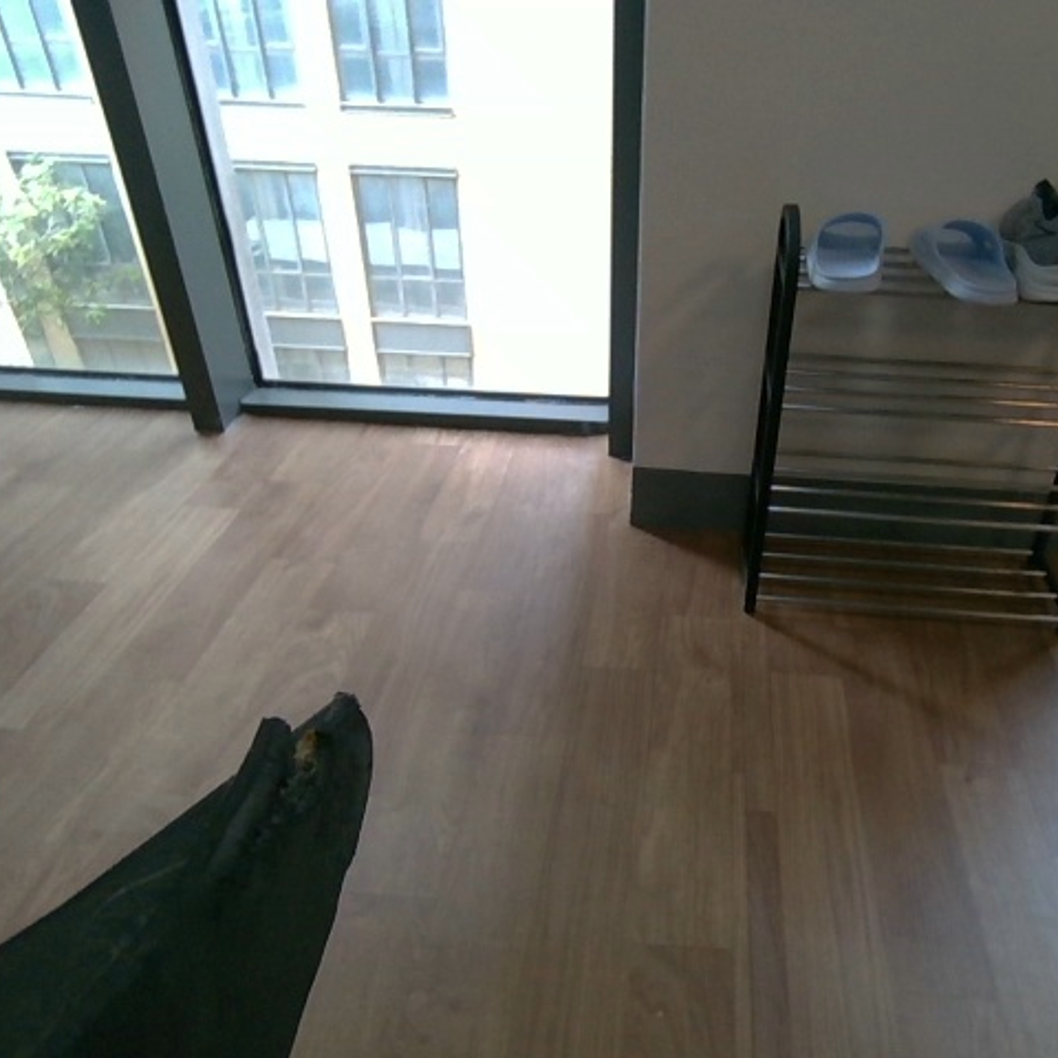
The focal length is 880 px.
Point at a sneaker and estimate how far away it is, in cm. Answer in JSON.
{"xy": [1050, 230], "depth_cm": 104.4}
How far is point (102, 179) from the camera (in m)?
1.74
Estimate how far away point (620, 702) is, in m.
1.09
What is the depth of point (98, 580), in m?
1.31
